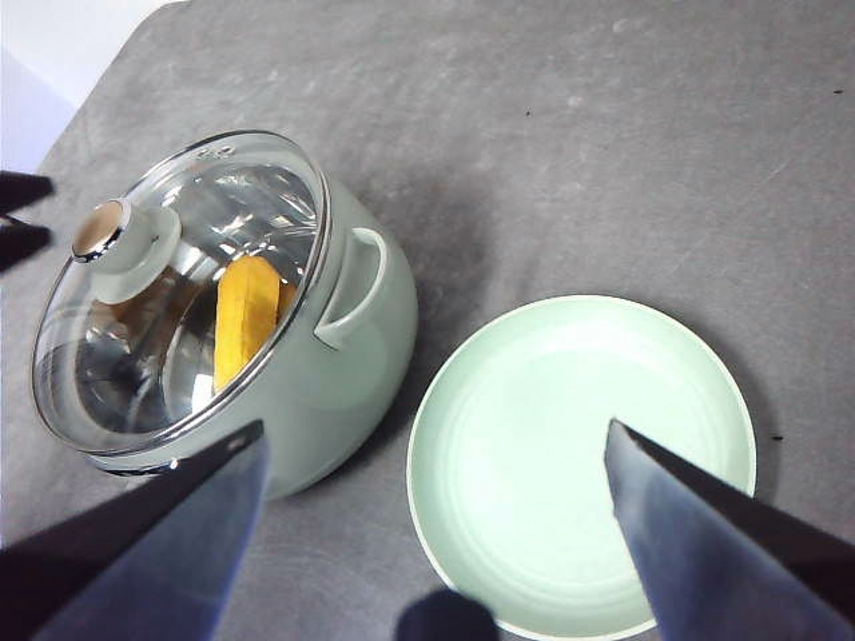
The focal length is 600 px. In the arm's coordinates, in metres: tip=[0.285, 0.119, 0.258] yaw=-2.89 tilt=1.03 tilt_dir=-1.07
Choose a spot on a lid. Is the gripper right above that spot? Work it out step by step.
Lid: pixel (123, 363)
Going straight down, the gripper lands at: (607, 611)
Gap right in the picture ≈ -0.311 m
Gap up in the picture ≈ 0.172 m
Picture right, in the arm's axes = (cos(yaw), sin(yaw)) = (cos(-2.89), sin(-2.89)) = (-0.969, -0.249)
Picture up, in the arm's axes = (-sin(yaw), cos(yaw)) = (0.249, -0.969)
Move = gap right · picture right + gap up · picture up = -0.311 · (-0.969, -0.249) + 0.172 · (0.249, -0.969) = (0.344, -0.089) m
Goal = tip + move = (0.285, 0.119) + (0.344, -0.089) = (0.629, 0.030) m
Length of the move = √(0.344² + (-0.089)²) = 0.355 m
Lined up (within 0.02 m)? 0.355 ≥ 0.02, so no
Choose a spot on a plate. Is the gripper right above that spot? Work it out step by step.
Plate: pixel (509, 494)
Going straight down, the gripper lands at: (607, 611)
Gap right in the picture ≈ -0.049 m
Gap up in the picture ≈ 0.067 m
Picture right, in the arm's axes = (cos(yaw), sin(yaw)) = (cos(-2.89), sin(-2.89)) = (-0.969, -0.249)
Picture up, in the arm's axes = (-sin(yaw), cos(yaw)) = (0.249, -0.969)
Move = gap right · picture right + gap up · picture up = -0.049 · (-0.969, -0.249) + 0.067 · (0.249, -0.969) = (0.064, -0.053) m
Goal = tip + move = (0.285, 0.119) + (0.064, -0.053) = (0.349, 0.066) m
Length of the move = √(0.064² + (-0.053)²) = 0.083 m
Lined up (within 0.02 m)? 0.083 ≥ 0.02, so no
